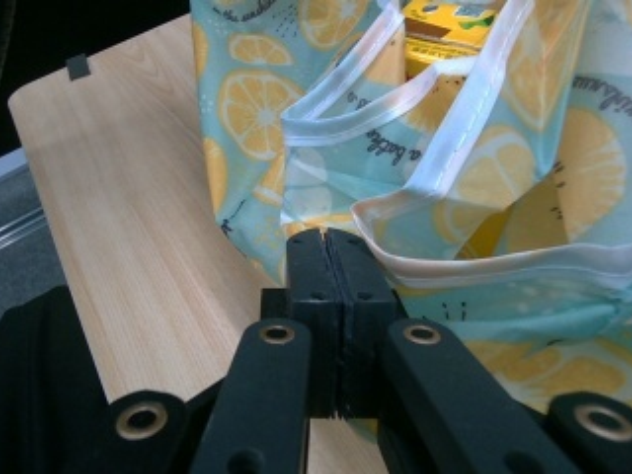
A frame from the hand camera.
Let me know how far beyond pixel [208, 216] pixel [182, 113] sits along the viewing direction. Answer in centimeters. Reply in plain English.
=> by 7.3 cm
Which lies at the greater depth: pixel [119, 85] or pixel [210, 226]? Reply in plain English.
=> Looks like pixel [119, 85].
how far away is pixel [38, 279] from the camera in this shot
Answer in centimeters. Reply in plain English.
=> 101.6 cm or so.
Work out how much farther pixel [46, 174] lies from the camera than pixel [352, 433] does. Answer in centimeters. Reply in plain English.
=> Pixel [46, 174] sits 12.8 cm further back.
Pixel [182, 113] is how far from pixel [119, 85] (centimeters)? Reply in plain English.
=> Best guess: 9.0 cm.
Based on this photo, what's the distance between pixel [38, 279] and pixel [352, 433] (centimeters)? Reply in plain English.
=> The distance is about 109.7 cm.
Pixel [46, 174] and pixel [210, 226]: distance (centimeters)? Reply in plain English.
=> About 15.0 cm.
